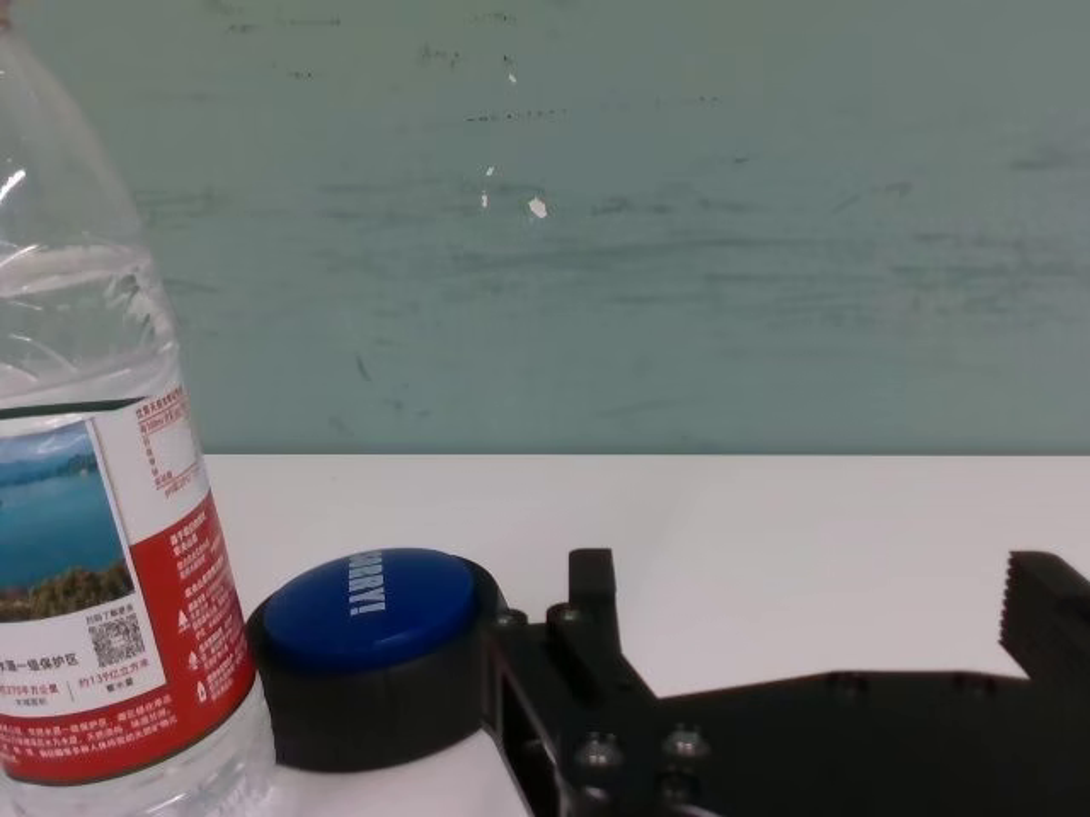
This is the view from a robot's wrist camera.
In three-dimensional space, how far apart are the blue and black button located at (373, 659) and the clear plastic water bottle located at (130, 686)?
2.7 inches
